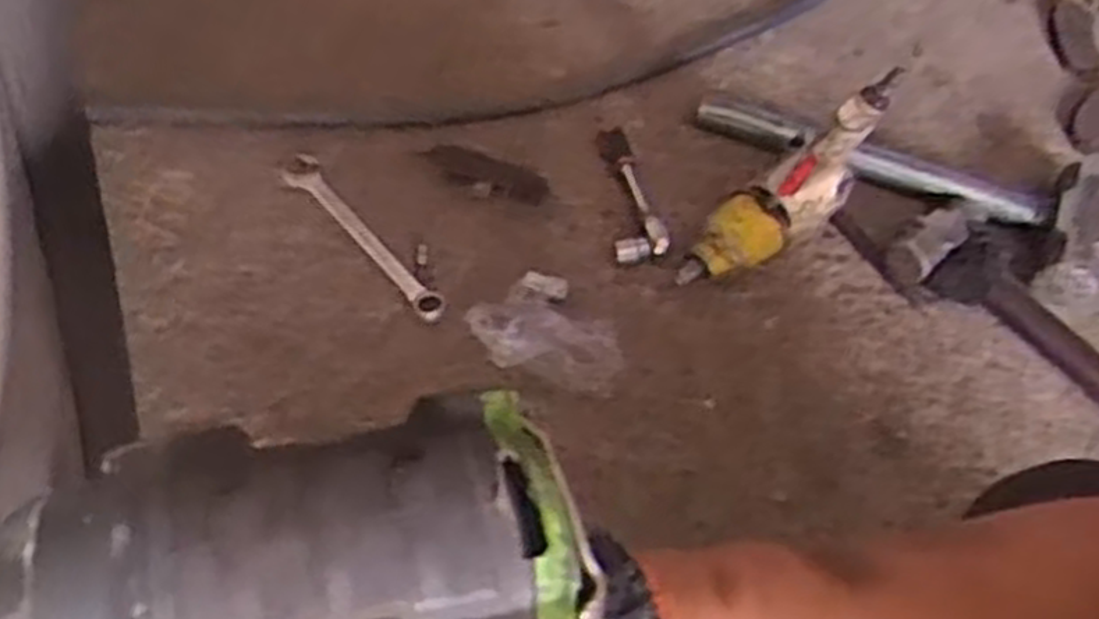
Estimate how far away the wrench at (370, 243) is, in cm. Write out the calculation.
Edges: (291, 161), (443, 313)
Actual span parallel to the image plane ≈ 19.1 cm
Span in the image = √((443 - 291)² + (313 - 161)²) = 215 px
Focal length ≈ 1120 px
Distance = focal length × actual span / span in the image = 1120 × 19.1 / 215 = 99.5 cm
